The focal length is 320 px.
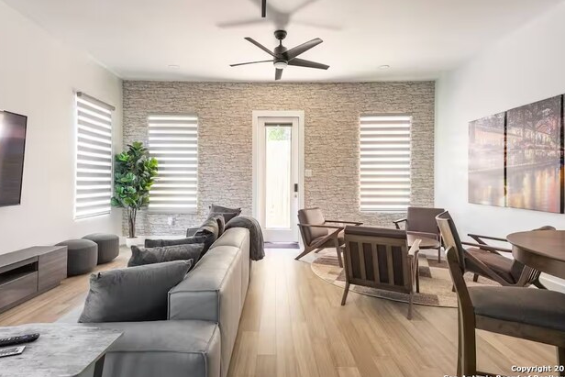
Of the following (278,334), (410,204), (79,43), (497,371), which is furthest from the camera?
(410,204)

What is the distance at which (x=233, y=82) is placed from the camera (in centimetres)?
596

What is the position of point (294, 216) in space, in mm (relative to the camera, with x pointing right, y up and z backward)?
(233, -515, -6087)

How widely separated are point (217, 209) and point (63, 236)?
207 centimetres

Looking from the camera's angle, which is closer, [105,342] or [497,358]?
[105,342]

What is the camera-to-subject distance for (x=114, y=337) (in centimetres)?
121

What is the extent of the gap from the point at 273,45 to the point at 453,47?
8.04ft

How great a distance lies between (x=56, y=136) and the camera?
4217 mm

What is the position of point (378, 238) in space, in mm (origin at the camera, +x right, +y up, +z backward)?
(885, -465, -2999)

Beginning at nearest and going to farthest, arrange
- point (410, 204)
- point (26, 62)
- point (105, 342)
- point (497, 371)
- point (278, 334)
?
point (105, 342), point (497, 371), point (278, 334), point (26, 62), point (410, 204)

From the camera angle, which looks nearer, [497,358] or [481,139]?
[497,358]

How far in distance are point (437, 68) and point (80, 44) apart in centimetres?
531

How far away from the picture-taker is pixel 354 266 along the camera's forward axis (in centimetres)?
323

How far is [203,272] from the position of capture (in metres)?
1.78

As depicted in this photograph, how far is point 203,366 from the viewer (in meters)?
1.30

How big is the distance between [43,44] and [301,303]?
4287 millimetres

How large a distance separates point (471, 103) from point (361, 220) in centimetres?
257

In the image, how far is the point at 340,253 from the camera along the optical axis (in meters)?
4.56

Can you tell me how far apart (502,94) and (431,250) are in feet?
9.02

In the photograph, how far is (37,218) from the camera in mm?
3882

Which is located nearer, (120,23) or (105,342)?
(105,342)

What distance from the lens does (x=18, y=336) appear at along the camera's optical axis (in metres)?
1.18

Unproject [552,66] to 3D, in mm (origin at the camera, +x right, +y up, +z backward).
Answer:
(2819, 1273, -3386)
